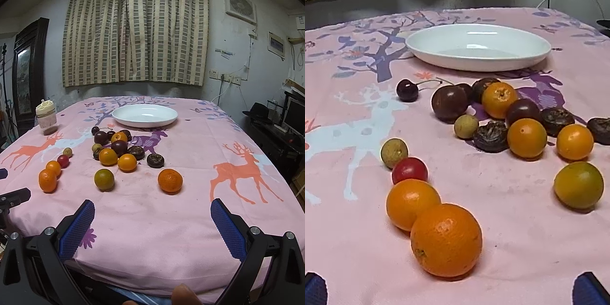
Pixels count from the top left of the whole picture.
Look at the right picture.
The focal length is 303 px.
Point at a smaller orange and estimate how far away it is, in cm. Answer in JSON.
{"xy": [412, 204], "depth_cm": 19.6}
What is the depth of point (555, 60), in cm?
47.3
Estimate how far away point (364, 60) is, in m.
0.488
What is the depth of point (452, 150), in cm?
28.4
